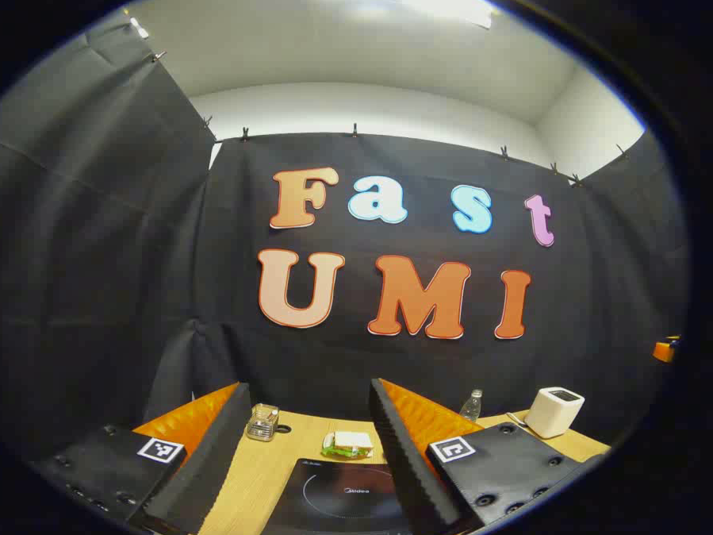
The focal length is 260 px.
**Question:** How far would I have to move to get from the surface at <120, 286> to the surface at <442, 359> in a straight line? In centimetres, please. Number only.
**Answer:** 101.7

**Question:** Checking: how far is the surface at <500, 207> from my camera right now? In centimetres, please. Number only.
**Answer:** 92.9

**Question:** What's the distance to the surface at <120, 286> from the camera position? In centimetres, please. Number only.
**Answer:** 42.5

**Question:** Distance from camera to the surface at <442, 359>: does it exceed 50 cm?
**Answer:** Yes.

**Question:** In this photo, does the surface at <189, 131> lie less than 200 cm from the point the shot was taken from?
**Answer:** Yes.

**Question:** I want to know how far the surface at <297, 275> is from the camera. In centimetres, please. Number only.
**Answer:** 84.8

